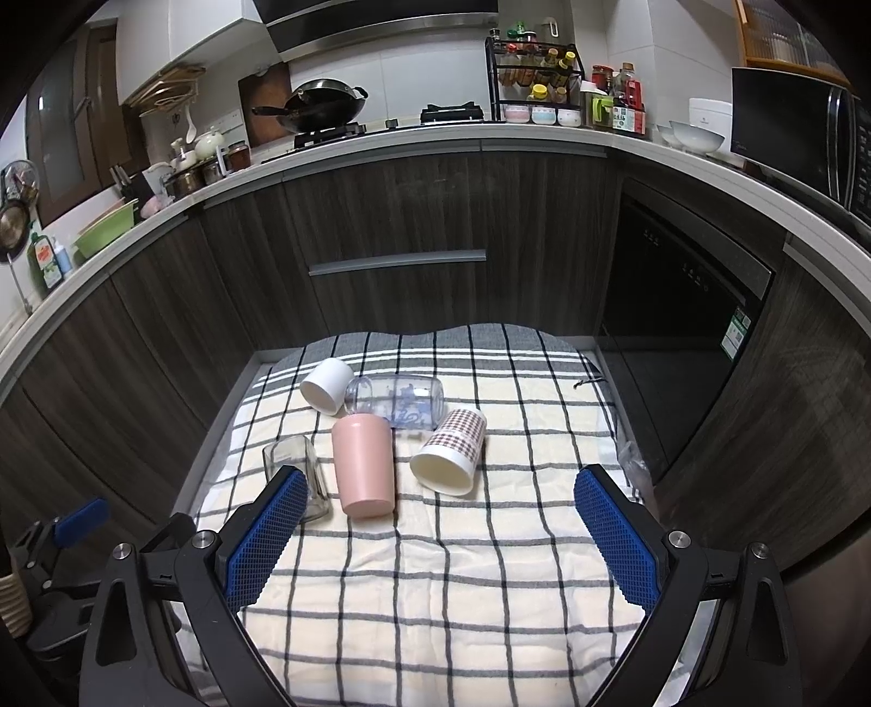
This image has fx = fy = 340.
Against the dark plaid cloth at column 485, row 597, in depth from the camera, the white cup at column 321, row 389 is farther.
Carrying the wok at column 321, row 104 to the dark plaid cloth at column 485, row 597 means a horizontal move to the right in the frame.
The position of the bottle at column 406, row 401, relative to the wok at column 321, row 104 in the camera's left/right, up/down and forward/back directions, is 35.1 cm to the right, 93.0 cm down and 35.9 cm back.
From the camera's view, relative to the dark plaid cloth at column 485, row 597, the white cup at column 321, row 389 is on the left.
